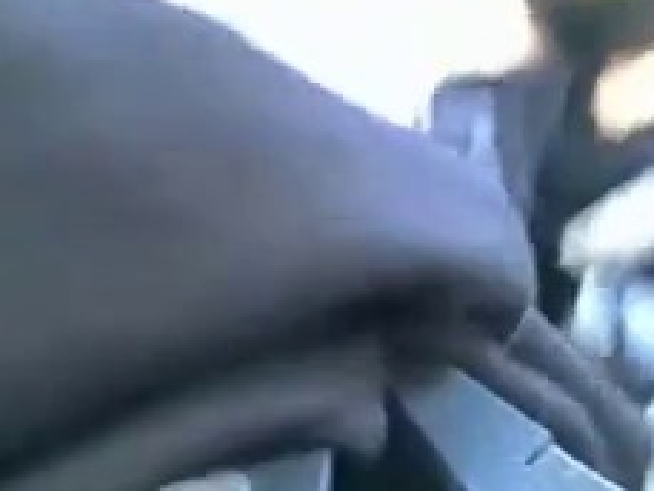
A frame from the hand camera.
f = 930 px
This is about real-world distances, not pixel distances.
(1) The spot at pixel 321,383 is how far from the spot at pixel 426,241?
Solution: about 1.7cm
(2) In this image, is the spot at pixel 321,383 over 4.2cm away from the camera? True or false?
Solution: true
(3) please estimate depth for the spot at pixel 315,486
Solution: about 6.9cm
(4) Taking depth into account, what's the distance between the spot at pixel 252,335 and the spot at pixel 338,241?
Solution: about 1.2cm
